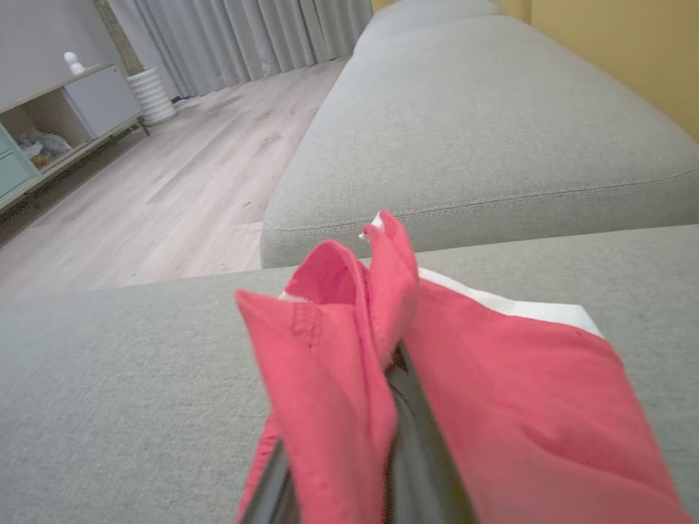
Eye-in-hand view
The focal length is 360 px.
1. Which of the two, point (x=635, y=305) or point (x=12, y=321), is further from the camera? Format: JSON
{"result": "point (x=12, y=321)"}
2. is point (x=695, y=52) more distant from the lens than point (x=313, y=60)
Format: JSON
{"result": false}
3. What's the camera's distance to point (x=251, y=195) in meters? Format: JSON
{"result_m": 1.43}
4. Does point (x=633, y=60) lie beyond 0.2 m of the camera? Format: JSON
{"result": true}
